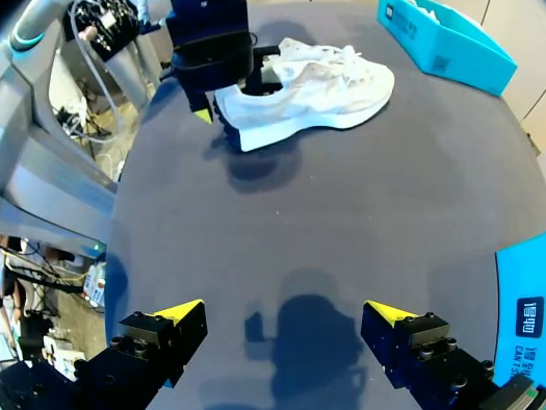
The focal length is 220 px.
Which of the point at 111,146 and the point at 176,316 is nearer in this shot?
the point at 176,316

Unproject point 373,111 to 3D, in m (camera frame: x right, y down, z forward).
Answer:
(0.154, -0.149, 0.294)

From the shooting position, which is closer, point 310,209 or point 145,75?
point 310,209

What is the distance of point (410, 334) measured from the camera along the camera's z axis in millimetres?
57

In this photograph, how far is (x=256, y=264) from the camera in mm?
256

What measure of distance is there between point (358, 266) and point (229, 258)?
0.517 feet

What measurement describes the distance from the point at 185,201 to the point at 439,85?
561 mm

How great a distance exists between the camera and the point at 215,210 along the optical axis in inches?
11.49

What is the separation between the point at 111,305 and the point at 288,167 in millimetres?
365

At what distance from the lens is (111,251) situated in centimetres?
30.0

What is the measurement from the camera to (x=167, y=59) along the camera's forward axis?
1874 millimetres

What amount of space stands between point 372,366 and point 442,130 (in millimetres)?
387

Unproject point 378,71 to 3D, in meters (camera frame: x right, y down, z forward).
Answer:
(0.161, -0.217, 0.271)

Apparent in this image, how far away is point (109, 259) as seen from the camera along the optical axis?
0.295 m

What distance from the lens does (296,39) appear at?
0.444 m

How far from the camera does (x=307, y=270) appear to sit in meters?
0.244
